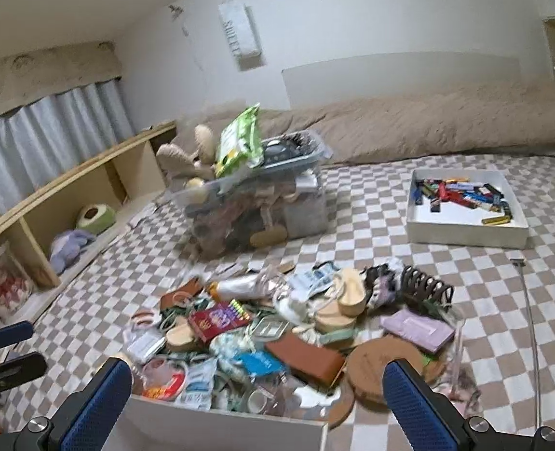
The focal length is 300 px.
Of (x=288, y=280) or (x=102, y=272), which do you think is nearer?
(x=288, y=280)

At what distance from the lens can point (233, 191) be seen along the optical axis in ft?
2.135

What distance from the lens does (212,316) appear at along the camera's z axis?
0.435 metres

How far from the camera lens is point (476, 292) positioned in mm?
398

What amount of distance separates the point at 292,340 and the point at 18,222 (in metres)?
0.801

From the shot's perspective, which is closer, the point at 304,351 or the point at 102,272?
the point at 304,351

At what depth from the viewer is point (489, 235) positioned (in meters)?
0.473

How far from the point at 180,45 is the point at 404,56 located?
1.044m

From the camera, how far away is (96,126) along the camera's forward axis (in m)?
1.241

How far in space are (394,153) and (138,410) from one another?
1.030m

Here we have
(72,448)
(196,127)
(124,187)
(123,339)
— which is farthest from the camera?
(124,187)

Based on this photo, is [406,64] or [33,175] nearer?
[33,175]

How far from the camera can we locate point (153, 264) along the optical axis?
761 millimetres

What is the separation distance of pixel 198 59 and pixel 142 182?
26.55 inches

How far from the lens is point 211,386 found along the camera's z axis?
33.3 cm

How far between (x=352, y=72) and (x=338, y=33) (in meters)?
0.195

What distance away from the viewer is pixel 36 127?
3.015 ft

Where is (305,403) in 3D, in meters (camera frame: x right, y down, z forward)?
(0.036, 0.206, 0.304)

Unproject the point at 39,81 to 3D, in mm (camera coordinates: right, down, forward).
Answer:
(-1010, -703, 893)

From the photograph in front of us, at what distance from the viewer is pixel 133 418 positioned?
0.914 ft

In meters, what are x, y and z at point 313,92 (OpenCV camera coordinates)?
(0.169, -0.613, 1.264)

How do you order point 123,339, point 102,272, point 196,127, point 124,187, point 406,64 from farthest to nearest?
point 124,187 → point 406,64 → point 102,272 → point 196,127 → point 123,339

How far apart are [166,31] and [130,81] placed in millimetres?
357
